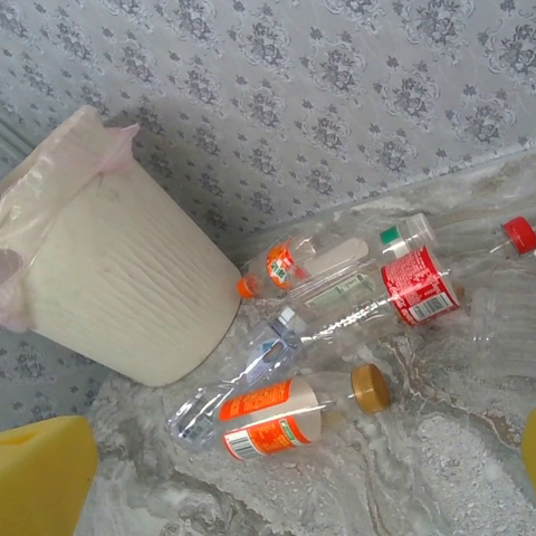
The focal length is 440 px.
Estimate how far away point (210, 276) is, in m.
0.562
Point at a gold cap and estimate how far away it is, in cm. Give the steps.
Position in the image: (367, 380)
Edges: (362, 365), (378, 411)
Span in pixels = √((378 - 362)² + (411 - 365)²) = 49 px
Real span ≈ 3.8 cm
Depth = focal length · real span / span in pixels = 440 · 3.8 / 49 = 34.1 cm
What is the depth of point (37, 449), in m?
0.076
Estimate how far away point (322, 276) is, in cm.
46.4
